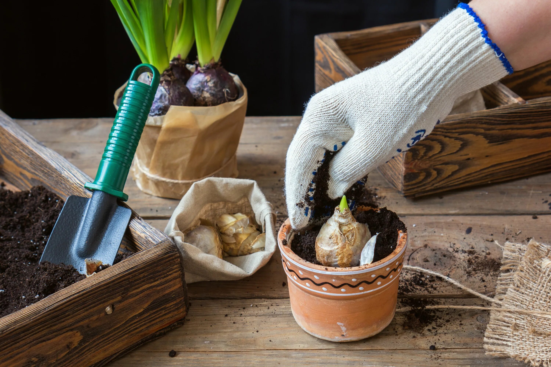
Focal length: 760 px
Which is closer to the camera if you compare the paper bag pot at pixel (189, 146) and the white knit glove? white knit glove
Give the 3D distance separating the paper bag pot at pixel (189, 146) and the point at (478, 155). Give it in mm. 298
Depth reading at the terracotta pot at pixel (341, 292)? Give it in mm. 591
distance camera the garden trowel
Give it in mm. 670
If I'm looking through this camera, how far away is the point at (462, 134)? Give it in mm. 760
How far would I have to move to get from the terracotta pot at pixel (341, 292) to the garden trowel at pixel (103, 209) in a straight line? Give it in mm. 227
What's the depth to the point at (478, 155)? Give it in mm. 785
